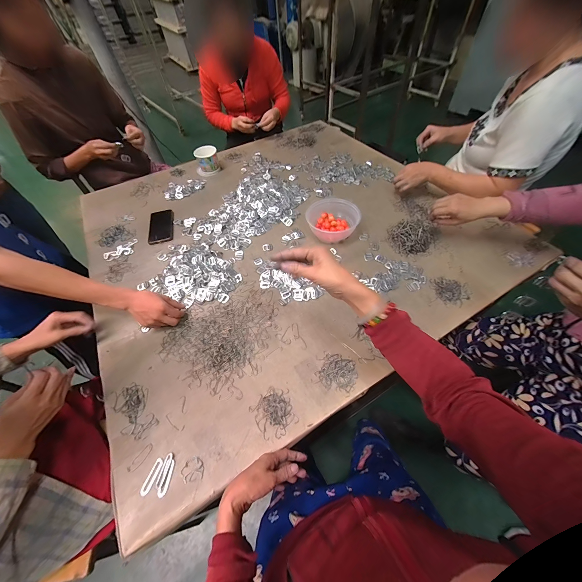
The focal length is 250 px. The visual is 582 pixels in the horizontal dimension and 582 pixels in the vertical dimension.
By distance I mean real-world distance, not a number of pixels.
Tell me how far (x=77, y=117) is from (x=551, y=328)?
71.28 inches

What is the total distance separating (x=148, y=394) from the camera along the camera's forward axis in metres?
0.540

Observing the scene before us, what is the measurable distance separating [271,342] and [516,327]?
70.0 cm

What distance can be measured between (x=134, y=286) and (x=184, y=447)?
18.91 inches

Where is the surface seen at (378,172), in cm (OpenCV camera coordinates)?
(36.3, -48.9, 101.6)

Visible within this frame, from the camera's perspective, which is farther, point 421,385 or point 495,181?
point 495,181

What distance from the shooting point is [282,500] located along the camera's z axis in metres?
0.509

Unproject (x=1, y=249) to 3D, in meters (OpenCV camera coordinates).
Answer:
(-0.564, -0.080, 0.477)

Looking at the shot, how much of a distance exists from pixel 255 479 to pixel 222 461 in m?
0.093

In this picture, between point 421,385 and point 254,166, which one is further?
point 254,166

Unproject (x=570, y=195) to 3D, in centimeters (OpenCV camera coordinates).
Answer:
(65.3, -22.4, 57.3)

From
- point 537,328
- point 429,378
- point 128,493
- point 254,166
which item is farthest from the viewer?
point 254,166

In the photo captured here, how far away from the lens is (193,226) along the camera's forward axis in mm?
879

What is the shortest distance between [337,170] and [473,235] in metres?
0.564

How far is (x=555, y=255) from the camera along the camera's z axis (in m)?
0.742

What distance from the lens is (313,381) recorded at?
1.752 ft

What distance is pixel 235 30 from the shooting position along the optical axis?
1067 mm

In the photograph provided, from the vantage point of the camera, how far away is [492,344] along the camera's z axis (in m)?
0.717

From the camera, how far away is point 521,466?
24.4 centimetres

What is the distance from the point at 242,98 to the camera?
1.258 meters

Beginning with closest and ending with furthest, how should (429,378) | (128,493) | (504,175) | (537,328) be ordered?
(429,378) → (128,493) → (537,328) → (504,175)

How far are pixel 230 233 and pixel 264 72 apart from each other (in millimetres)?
971

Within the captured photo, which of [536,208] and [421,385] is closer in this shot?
[421,385]
